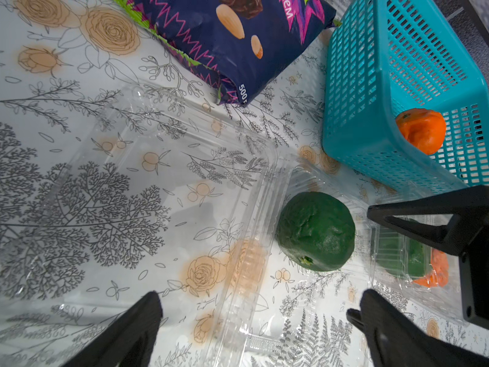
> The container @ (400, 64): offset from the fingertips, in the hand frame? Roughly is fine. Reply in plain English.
The container @ (400, 64) is 10 inches to the right, 4 inches up and 14 inches forward.
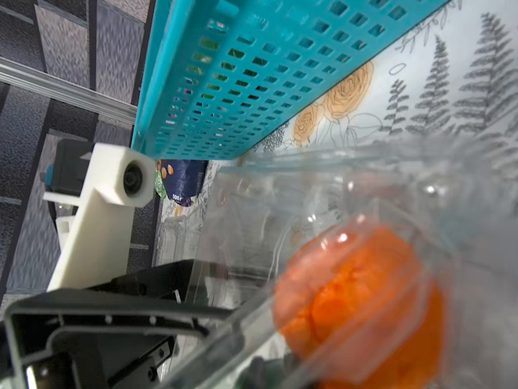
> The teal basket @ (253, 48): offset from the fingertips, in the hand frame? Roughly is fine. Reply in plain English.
The teal basket @ (253, 48) is 0 inches to the left, 4 inches up and 3 inches forward.
